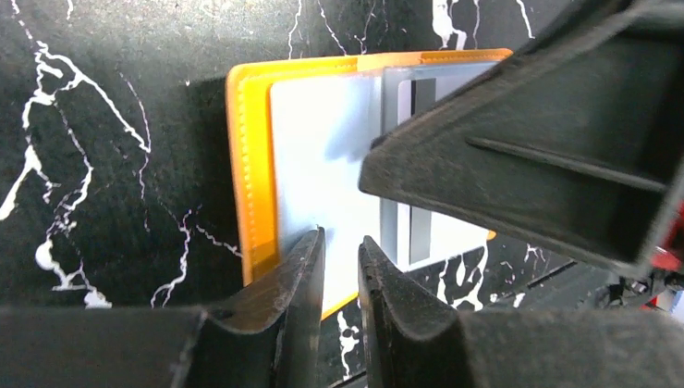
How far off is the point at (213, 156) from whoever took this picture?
Somewhere near 0.147 meters.
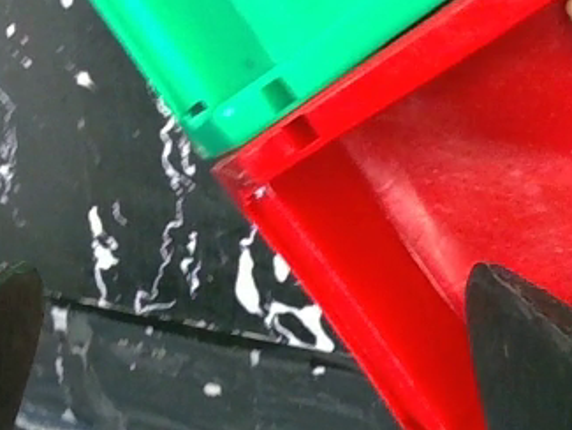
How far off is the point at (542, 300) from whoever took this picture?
Somewhere near 0.119 meters.
